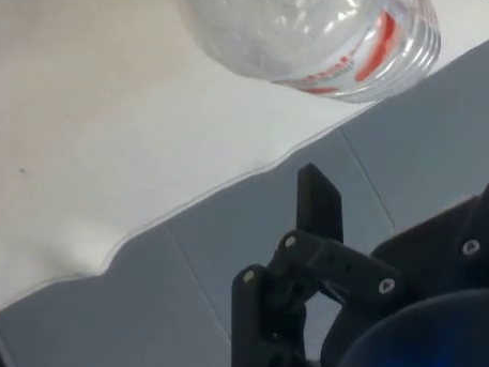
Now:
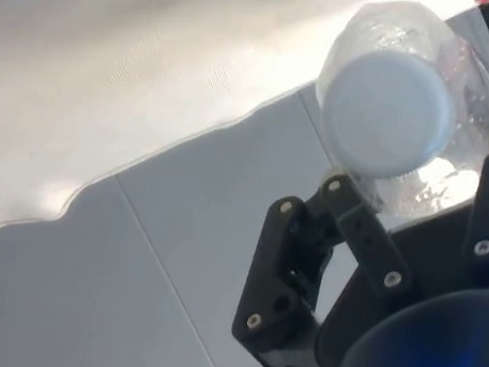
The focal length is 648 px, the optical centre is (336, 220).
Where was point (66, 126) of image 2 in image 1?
[44, 131]
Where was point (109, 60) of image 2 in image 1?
[35, 17]
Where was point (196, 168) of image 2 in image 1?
[253, 231]
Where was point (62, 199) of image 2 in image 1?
[101, 252]
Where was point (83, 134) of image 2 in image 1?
[76, 149]
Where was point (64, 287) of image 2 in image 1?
[130, 359]
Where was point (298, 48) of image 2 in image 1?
hidden
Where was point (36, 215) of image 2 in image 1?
[78, 270]
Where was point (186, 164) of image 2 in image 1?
[244, 228]
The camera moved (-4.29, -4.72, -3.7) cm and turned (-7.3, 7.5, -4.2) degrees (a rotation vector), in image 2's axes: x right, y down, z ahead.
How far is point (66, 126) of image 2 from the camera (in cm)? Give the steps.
In image 1: (44, 131)
Lens distortion: small
Corrected for the turn = (44, 131) rotated by (7.3, -7.5, 4.2) degrees = (-64, 8)
Parallax in x = -64 − 66 = -130 px
Pixels from centre = -64 − 336 = -400 px
Depth = (focal length × move right − pixels from centre × move ahead) ÷ parallax = (648 × (-4.29) − (-400) × (-3.7)) ÷ (-130) = (-2779.92 − 1480) ÷ (-130) = -4259.92 ÷ (-130) = 32.8 cm
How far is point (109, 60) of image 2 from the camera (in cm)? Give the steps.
In image 1: (35, 17)
Lens distortion: small
Corrected for the turn = (35, 17) rotated by (7.3, -7.5, 4.2) degrees = (-75, -126)
Parallax in y = -126 − 60 = -186 px
Pixels from centre = -126 − 220 = -346 px
Depth = (focal length × move down − pixels from centre × move ahead) ÷ parallax = (648 × (-4.72) − (-346) × (-3.7)) ÷ (-186) = (-3058.56 − 1280.2) ÷ (-186) = -4338.76 ÷ (-186) = 23.3 cm
